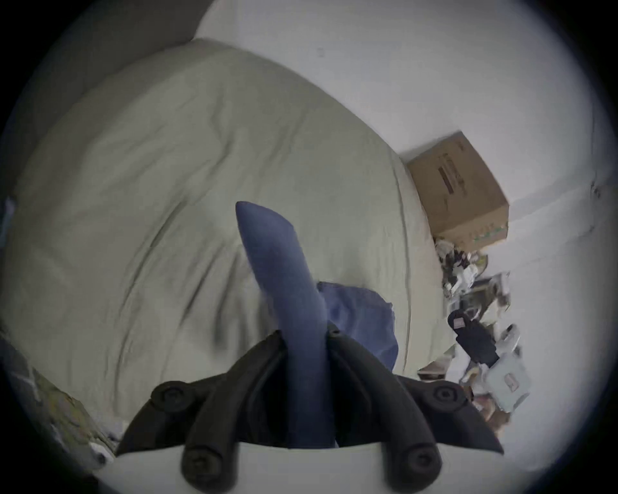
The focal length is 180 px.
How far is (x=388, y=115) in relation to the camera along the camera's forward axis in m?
0.796

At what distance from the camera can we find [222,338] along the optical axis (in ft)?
0.653

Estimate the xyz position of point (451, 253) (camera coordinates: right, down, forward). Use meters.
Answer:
(0.798, 0.033, 0.833)

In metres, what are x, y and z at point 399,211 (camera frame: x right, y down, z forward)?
(0.349, -0.141, 0.649)

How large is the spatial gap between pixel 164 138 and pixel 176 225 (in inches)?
7.29

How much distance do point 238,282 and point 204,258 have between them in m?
0.058

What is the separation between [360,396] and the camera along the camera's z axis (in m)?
0.051

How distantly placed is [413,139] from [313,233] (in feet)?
3.567

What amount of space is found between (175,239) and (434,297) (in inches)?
32.98

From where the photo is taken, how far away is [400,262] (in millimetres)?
519

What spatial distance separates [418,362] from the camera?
42.3 cm

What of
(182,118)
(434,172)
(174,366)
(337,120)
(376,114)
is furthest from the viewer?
(434,172)

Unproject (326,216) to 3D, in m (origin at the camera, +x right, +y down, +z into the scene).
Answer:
(0.037, -0.066, 0.386)

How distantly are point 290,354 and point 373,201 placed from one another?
550mm

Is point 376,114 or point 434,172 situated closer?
point 376,114

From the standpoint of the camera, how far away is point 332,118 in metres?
0.632

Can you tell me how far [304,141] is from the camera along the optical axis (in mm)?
444

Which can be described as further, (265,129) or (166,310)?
(265,129)

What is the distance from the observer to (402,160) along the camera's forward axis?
1079 millimetres

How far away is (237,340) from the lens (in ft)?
0.686

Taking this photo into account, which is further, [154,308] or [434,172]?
[434,172]

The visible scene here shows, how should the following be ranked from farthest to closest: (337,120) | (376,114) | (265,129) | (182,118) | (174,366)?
(376,114)
(337,120)
(265,129)
(182,118)
(174,366)

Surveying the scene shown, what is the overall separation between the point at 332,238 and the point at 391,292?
0.733 ft
